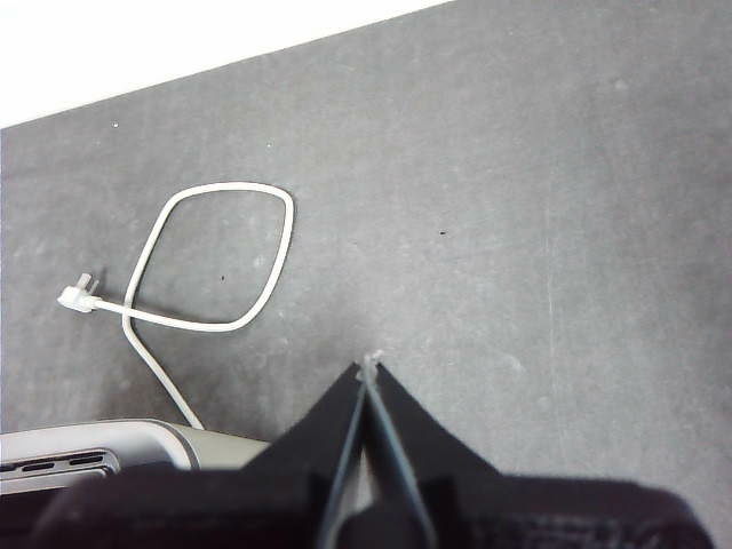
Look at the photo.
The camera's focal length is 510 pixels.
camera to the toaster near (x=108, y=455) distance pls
0.28 m

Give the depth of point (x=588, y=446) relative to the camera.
0.38 m

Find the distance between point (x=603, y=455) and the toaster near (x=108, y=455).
0.33 m

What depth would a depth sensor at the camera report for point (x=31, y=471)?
0.29 m

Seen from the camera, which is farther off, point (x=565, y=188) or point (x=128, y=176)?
Point (x=128, y=176)

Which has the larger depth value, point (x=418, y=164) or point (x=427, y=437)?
Point (x=418, y=164)

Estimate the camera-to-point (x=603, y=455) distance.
0.38 m

